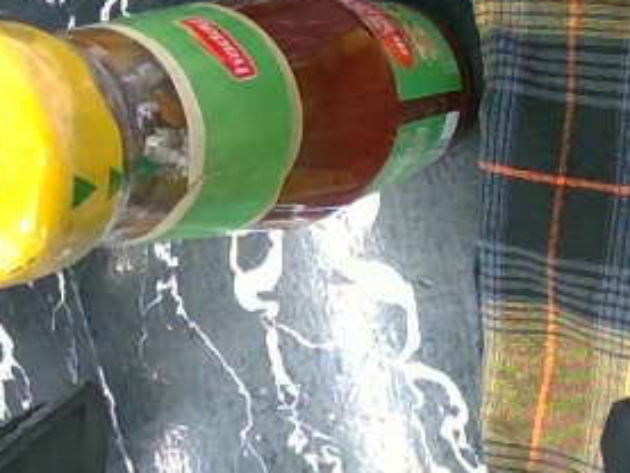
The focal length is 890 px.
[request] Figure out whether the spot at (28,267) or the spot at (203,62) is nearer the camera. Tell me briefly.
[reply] Closer: the spot at (28,267)
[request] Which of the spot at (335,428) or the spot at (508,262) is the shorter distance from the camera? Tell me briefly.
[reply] The spot at (508,262) sits closer.
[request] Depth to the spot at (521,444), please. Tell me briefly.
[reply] About 10.5 inches.
